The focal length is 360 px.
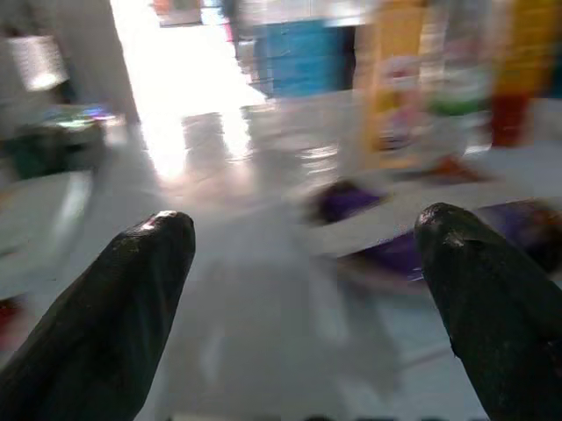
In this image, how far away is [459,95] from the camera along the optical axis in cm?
35.5

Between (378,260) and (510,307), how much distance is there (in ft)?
0.53

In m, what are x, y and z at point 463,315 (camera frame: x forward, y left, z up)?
(0.075, -0.038, -0.023)

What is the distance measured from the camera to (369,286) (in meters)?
0.22

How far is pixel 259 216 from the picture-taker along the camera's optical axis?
323mm

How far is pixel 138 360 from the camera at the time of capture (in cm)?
6.6

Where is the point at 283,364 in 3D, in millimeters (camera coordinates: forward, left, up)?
(180, 0, -79)

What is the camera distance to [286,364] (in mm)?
179

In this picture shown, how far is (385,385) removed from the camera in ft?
0.54

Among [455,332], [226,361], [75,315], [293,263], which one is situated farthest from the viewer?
[293,263]

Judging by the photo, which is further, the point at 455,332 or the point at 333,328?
the point at 333,328

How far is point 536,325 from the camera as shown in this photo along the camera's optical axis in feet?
0.18

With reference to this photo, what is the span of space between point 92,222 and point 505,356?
14.26 inches

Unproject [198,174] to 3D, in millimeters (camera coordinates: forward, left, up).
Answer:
(441, 103, 39)

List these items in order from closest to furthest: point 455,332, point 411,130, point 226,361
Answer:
point 455,332
point 226,361
point 411,130

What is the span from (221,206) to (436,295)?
11.13 inches

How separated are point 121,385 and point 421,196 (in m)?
0.22

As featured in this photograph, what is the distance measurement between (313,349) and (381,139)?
22.8 centimetres

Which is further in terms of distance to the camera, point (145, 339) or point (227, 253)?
point (227, 253)

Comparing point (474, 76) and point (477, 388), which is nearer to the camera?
point (477, 388)

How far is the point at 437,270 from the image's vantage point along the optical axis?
0.280ft

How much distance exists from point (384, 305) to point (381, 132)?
0.629 feet

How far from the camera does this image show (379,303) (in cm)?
20.9
